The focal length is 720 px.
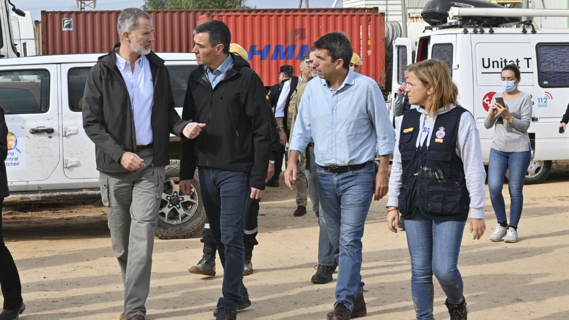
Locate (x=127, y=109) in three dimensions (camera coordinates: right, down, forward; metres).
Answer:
(-1.05, -0.34, 4.80)

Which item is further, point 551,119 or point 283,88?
point 551,119

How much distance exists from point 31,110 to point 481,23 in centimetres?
786

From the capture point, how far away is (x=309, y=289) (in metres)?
5.91

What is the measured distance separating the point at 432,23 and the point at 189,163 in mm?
9841

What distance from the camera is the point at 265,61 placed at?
16734 millimetres

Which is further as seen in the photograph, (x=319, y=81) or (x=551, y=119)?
(x=551, y=119)

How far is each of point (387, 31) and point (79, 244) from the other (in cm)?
1555

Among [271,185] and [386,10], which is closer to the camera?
[271,185]

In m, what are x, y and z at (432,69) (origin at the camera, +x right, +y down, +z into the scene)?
(0.84, -0.51, 4.06)

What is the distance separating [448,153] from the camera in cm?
397

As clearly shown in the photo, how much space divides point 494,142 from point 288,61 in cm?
936

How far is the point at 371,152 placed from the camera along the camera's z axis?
4934 mm

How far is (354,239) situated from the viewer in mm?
4789

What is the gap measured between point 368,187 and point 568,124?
8967 millimetres

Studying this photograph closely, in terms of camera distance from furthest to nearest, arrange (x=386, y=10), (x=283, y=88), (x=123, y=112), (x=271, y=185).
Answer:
(x=386, y=10) > (x=271, y=185) > (x=283, y=88) > (x=123, y=112)

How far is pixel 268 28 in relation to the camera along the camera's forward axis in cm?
1681

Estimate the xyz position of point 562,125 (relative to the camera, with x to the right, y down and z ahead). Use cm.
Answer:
(354, -43, 913)

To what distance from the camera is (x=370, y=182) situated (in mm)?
4867

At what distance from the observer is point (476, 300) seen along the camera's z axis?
554cm

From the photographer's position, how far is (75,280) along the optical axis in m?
6.33

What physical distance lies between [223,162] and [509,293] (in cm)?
260

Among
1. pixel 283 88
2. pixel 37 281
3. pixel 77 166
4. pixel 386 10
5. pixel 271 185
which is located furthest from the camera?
pixel 386 10
